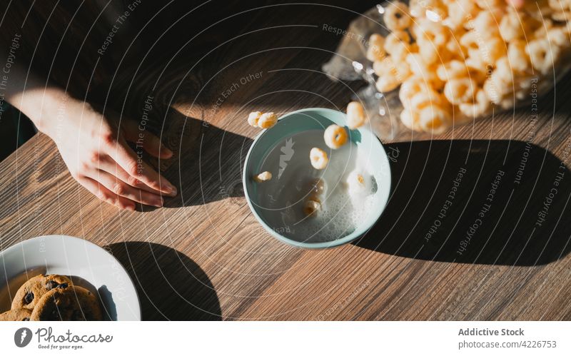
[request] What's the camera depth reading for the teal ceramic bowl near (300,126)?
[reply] approx. 60.3cm
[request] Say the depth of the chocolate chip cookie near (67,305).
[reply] approx. 58.3cm
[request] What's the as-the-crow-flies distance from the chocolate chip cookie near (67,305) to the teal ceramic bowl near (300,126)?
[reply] approx. 28.2cm
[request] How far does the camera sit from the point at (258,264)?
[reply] approx. 61.6cm
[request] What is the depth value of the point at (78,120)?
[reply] approx. 63.7cm
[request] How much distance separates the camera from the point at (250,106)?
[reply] approx. 64.3cm
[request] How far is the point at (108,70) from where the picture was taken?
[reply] approx. 66.3cm
